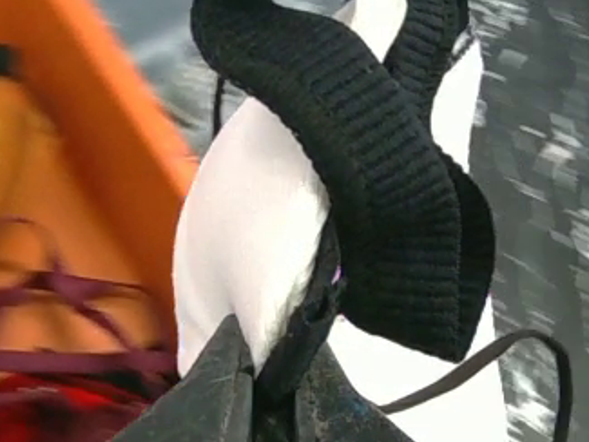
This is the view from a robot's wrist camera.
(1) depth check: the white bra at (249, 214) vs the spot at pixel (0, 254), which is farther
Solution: the spot at pixel (0, 254)
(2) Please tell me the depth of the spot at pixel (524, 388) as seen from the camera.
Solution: about 531mm
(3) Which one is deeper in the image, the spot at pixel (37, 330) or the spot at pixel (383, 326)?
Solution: the spot at pixel (37, 330)
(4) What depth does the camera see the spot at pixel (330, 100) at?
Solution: about 116mm
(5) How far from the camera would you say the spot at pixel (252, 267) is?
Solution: about 123mm
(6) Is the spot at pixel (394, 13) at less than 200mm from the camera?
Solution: yep
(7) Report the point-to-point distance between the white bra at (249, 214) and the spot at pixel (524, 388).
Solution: about 450mm
